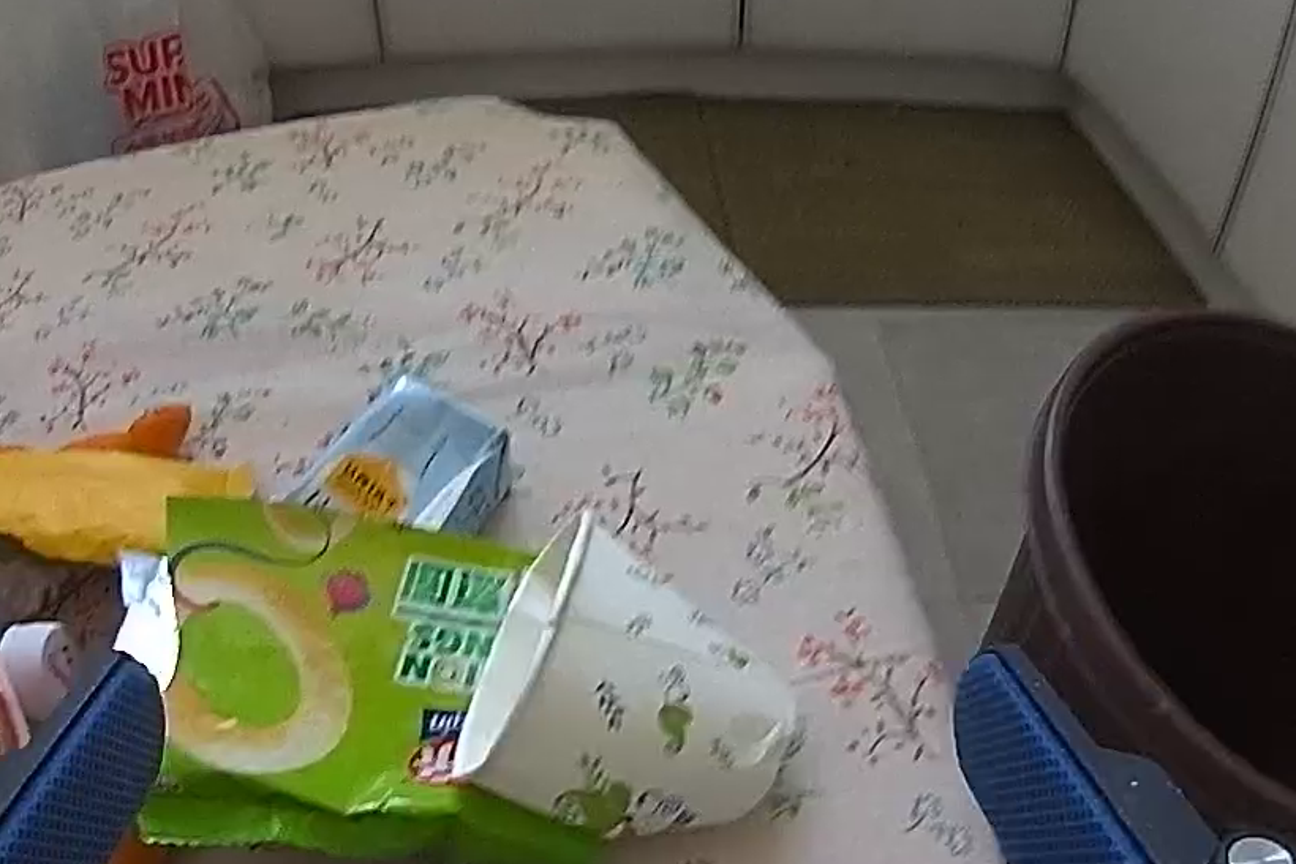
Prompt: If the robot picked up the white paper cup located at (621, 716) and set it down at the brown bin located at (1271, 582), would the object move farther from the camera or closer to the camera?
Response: farther

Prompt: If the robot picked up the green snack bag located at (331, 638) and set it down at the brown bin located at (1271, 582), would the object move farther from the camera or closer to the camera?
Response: farther

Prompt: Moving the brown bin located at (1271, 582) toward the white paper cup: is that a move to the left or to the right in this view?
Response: left

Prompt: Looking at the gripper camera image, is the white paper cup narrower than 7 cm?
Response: nope

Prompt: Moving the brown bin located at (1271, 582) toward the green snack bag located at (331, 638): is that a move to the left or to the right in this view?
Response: left

